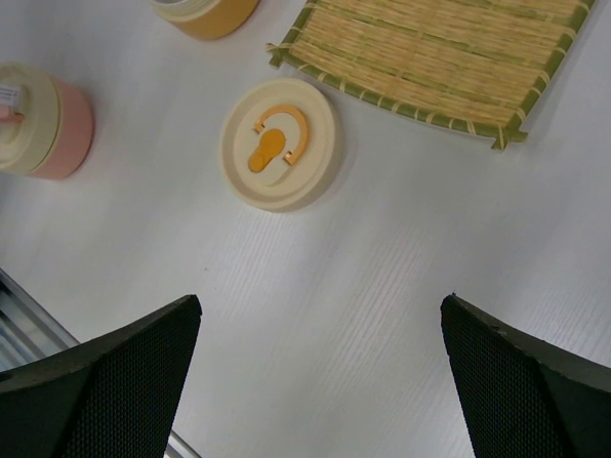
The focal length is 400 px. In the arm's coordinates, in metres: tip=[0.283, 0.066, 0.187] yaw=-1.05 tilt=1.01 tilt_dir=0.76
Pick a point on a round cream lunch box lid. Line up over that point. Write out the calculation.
Round cream lunch box lid: at (26, 142)
Where the gripper would land: (403, 295)
Offset right in the image ≈ -0.368 m
Offset up in the image ≈ 0.151 m
Image right, in the arm's axes = (cos(yaw), sin(yaw)) = (cos(-1.05), sin(-1.05)) = (0.498, -0.867)
Image up, in the arm's axes = (-sin(yaw), cos(yaw)) = (0.867, 0.498)
Move = offset right × image right + offset up × image up = -0.368 × (0.498, -0.867) + 0.151 × (0.867, 0.498) = (-0.052, 0.394) m
Goal = tip + move = (0.283, 0.066) + (-0.052, 0.394) = (0.231, 0.460) m
Distance to move = √((-0.052)² + 0.394²) = 0.397 m
Lined up before the move (within 0.02 m)? 0.397 ≥ 0.02, so no
